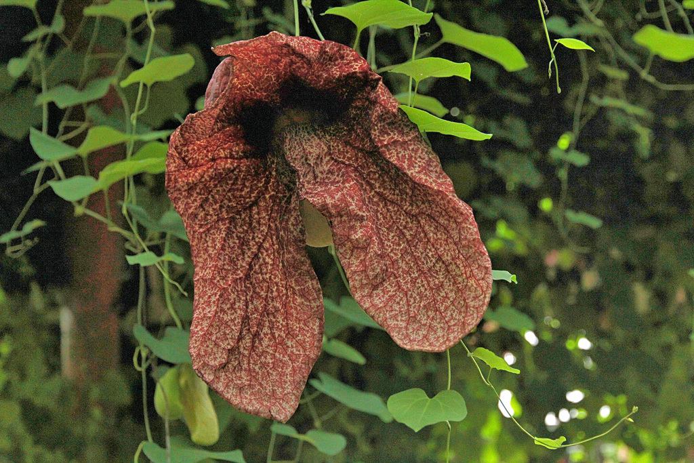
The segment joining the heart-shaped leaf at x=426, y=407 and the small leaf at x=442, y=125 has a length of 18.5 centimeters.
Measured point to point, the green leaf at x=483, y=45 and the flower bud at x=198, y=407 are 36.4 centimeters apart.
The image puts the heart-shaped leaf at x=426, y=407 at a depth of 53.4 centimeters.
